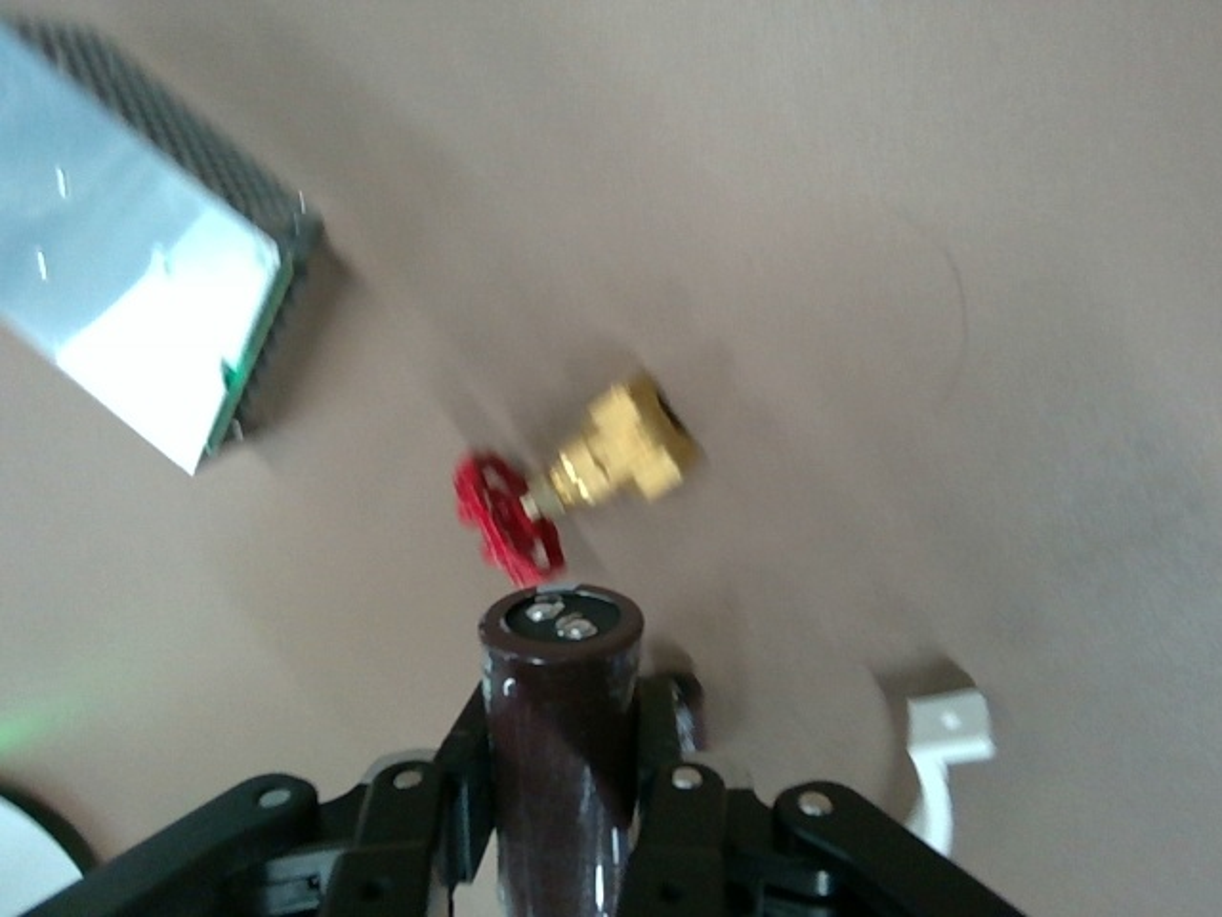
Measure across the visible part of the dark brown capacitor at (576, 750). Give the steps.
Physical span ≈ 2.5 cm
Edges: (493, 750), (632, 750)
Span in pixels = 632 - 493 = 139 px
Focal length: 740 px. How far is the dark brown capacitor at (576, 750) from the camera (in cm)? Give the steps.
Depth = focal length · physical span / span in pixels = 740 · 2.5 / 139 = 13.3 cm
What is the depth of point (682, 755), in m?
0.128
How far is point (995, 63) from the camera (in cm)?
19.2
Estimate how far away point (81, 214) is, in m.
0.243
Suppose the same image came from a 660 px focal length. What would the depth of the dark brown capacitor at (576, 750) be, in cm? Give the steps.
Depth = focal length · physical span / span in pixels = 660 · 2.5 / 139 = 11.9 cm
